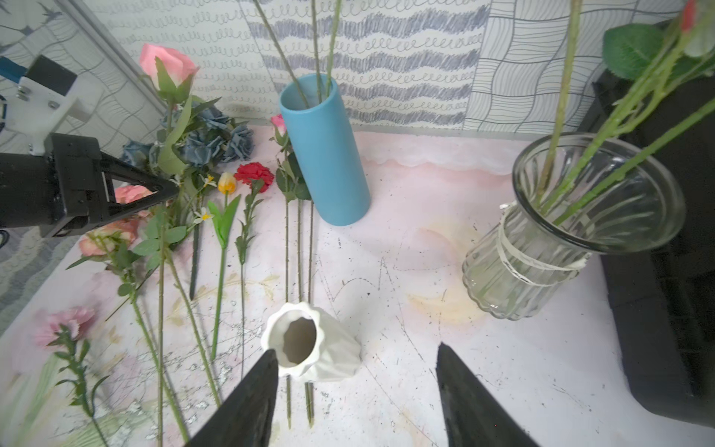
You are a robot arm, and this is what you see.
| true width of the blue vase | 7.8 cm. |
| longest extent of the blue vase | 21.4 cm. |
| measured depth of the blue vase | 31.2 cm. |
| the bench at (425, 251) z-depth | 39.6 cm. |
